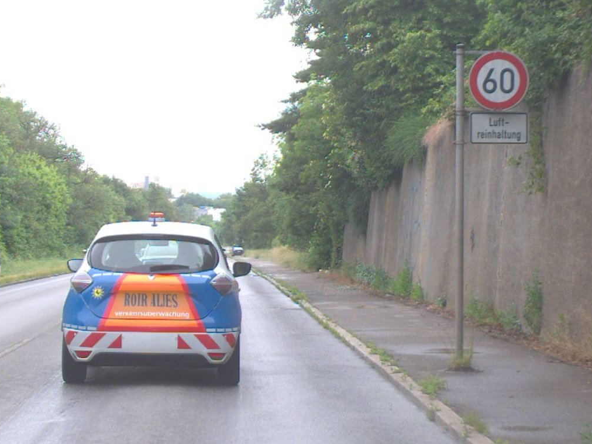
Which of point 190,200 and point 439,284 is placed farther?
point 439,284

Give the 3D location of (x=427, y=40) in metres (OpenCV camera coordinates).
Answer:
(2.68, -3.67, 41.00)

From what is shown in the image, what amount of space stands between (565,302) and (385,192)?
30.2 m

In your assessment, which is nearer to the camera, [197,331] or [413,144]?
[197,331]

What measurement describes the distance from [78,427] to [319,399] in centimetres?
326

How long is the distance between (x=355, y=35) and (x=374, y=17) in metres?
1.17

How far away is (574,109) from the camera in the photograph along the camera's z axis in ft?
80.5

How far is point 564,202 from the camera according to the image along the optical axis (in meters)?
24.8

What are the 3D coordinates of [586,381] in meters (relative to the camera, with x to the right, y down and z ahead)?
(2.64, 1.44, 18.33)

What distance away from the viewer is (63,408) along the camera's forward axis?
16.4m

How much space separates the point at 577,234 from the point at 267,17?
2648 centimetres

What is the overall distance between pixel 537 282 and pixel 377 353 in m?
3.42

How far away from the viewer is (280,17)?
49.3 metres

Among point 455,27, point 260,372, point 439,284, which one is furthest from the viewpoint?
point 455,27

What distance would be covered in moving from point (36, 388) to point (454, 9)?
24.8 meters

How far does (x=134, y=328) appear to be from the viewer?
18.0m

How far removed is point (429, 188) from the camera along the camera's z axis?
4220cm

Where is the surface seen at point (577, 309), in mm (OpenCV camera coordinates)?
(3259, 1008, 23334)

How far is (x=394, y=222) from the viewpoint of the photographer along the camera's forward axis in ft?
167

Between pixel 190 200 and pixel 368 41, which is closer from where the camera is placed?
pixel 190 200

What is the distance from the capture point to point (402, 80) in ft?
138

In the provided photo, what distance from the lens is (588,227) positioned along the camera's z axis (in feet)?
74.8

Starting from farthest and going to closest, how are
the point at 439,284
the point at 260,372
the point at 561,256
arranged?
the point at 439,284, the point at 561,256, the point at 260,372
